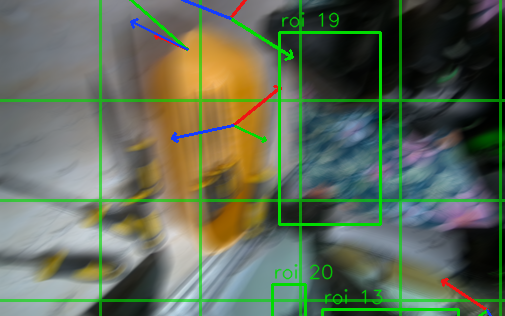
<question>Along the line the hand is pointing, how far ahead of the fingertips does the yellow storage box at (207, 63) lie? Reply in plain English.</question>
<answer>Only counting the approach direction, the yellow storage box at (207, 63) is forward of the fingertip plane by 9.1 inches.</answer>
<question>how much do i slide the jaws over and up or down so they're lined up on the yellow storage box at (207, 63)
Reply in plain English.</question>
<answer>The sideways and vertical offset from the gripper's axis to the yellow storage box at (207, 63) is 2.2 inches to the left and 3.5 inches up.</answer>
